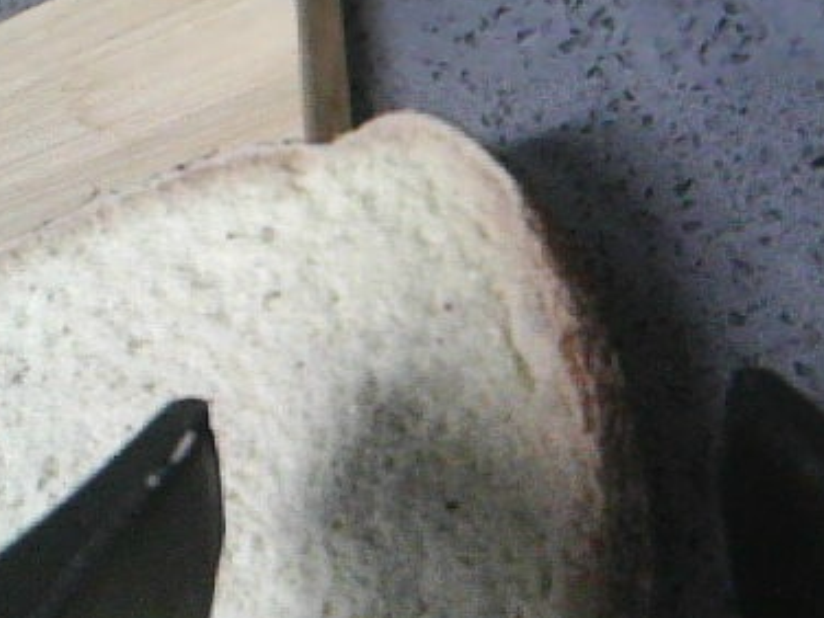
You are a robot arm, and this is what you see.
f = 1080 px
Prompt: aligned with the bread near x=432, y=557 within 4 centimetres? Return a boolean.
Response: true

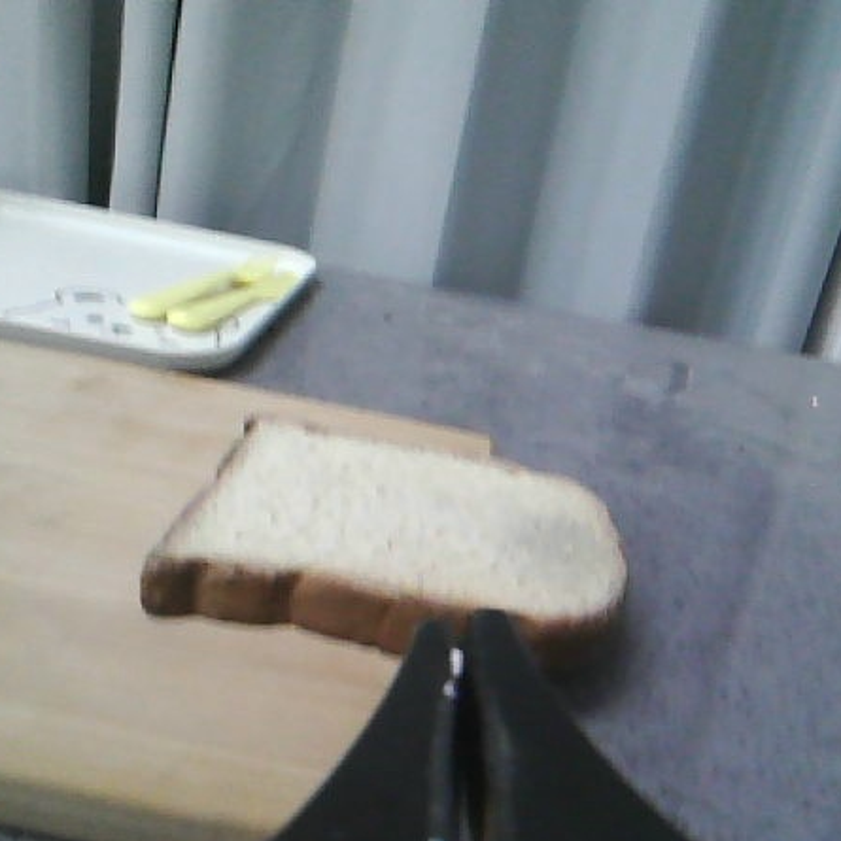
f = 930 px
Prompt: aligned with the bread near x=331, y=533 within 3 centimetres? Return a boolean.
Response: false

